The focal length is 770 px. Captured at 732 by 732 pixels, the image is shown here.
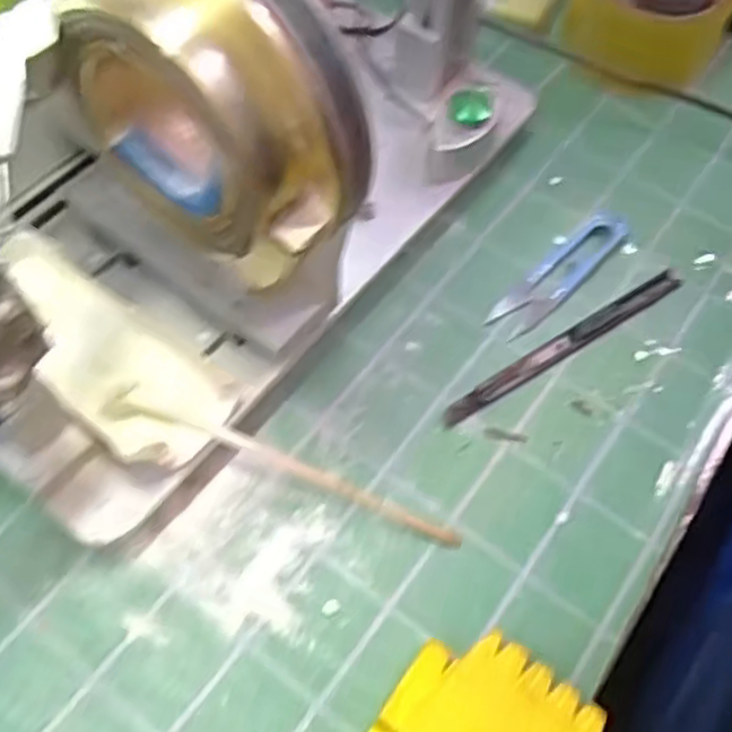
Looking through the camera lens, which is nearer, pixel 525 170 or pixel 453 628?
pixel 453 628

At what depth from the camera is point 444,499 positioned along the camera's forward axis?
34.9 centimetres

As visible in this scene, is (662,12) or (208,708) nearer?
(208,708)

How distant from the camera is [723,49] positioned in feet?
1.65

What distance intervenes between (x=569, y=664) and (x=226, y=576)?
14.7 centimetres

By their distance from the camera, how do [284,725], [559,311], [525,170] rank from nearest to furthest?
[284,725] → [559,311] → [525,170]

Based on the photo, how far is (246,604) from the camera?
32.3 cm

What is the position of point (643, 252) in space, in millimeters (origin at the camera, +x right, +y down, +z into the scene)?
(151, -62, 418)

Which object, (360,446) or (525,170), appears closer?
(360,446)

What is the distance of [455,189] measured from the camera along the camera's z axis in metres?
0.42

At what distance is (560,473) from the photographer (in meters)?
0.36

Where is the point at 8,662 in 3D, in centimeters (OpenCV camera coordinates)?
(-14.4, 12.0, 30.9)

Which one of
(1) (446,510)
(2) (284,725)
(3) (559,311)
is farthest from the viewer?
(3) (559,311)

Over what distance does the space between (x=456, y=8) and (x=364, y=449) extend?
0.843 feet

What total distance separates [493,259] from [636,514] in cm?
15.5

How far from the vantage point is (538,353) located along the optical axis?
386 mm

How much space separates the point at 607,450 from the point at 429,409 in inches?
3.40

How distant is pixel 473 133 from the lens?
1.318ft

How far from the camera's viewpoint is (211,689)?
11.97 inches

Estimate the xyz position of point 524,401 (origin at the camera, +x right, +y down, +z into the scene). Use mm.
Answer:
(77, 17, 372)

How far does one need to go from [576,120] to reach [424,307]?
0.550 feet

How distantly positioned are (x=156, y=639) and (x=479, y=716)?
13.3cm

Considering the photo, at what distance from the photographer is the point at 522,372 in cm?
37.8
